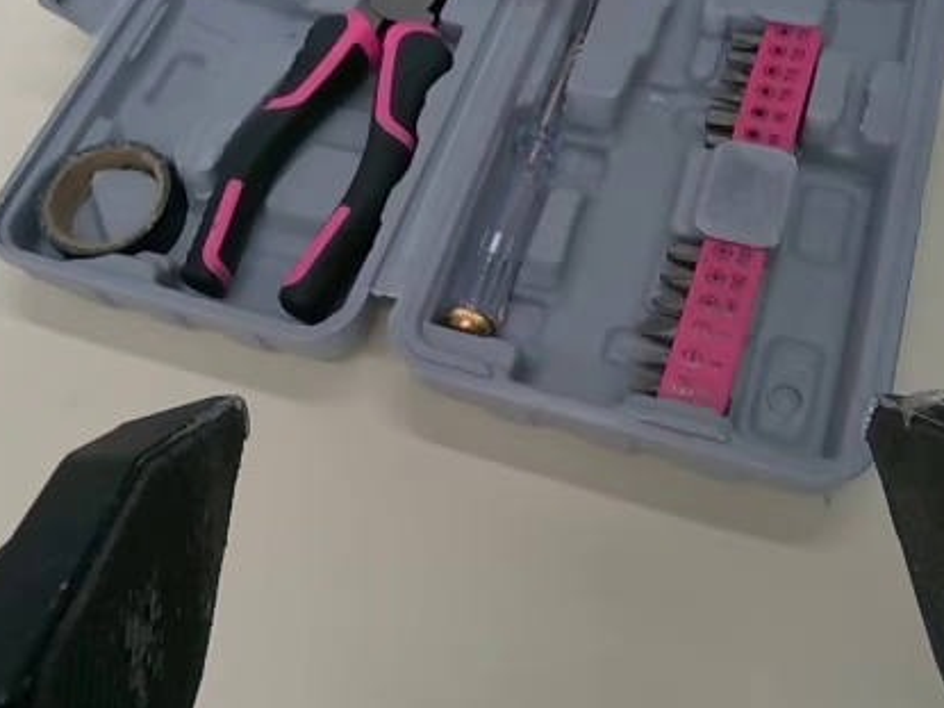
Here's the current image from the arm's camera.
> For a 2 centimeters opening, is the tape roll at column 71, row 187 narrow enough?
No
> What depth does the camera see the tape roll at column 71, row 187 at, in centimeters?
26.5 centimeters, roughly.
